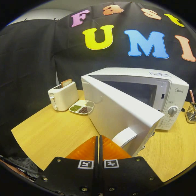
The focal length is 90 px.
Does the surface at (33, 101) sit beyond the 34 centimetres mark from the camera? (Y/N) Y
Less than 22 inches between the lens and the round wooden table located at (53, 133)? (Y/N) Y
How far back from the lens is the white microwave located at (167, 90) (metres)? 0.221 metres
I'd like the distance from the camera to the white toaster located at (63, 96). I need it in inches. 20.4 inches
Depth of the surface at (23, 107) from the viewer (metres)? 0.665 metres
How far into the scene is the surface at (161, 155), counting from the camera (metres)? 0.182 metres
